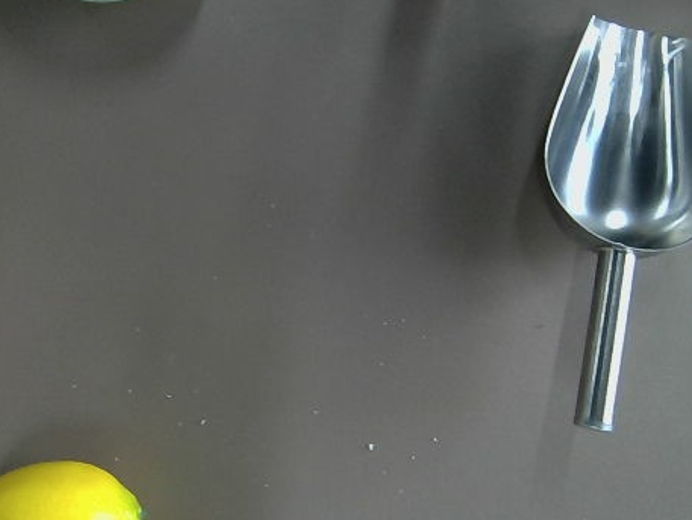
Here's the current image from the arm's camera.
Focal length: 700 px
Depth estimate for the metal scoop at (632, 144), please. A rough figure will do.
16 inches
